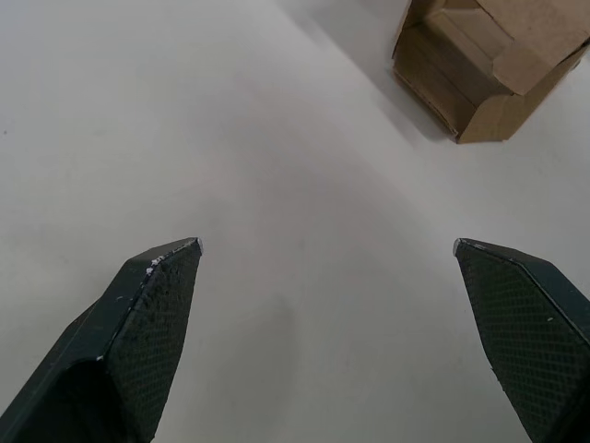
Does the gap between the lens and the spot at pixel (x=145, y=424) exceed 0.04 meters?
yes
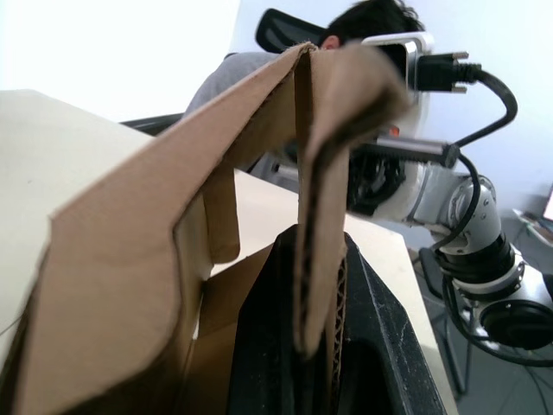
Does the gap between the lens and the spot at pixel (x=535, y=296) exceed 0.44 meters?
no
